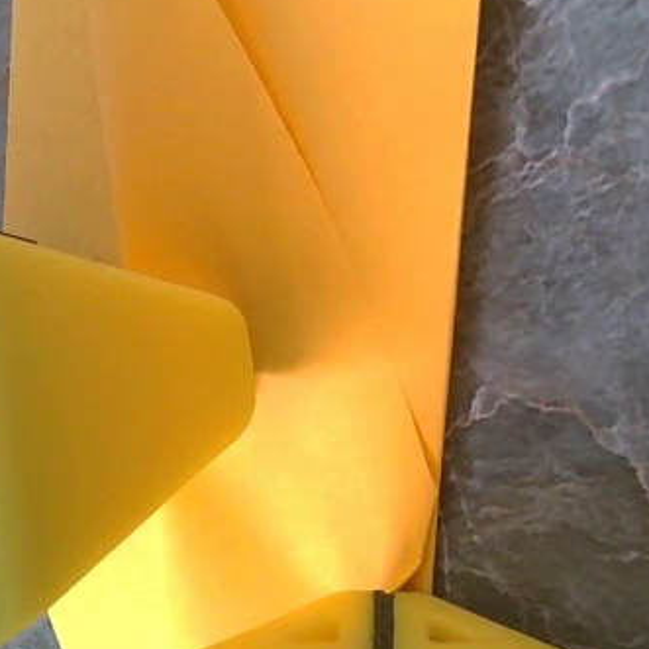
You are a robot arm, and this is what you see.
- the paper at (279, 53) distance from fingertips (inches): 3
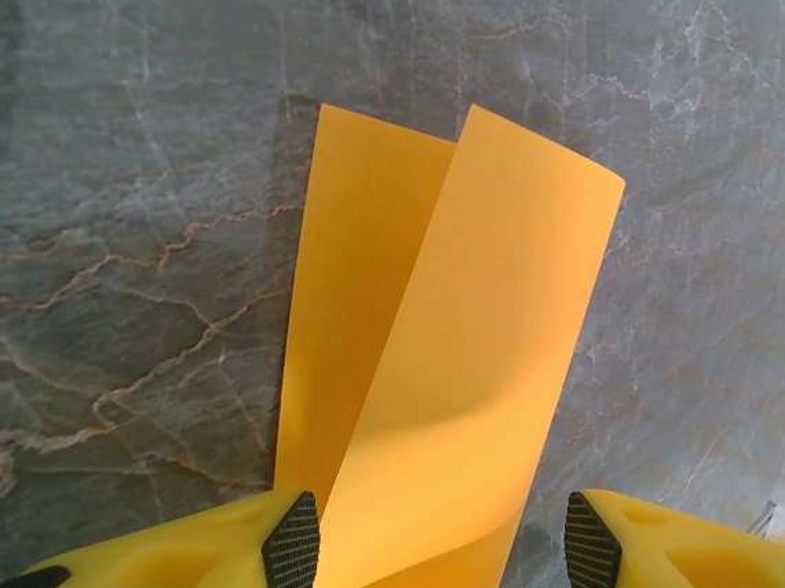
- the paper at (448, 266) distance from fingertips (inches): 2
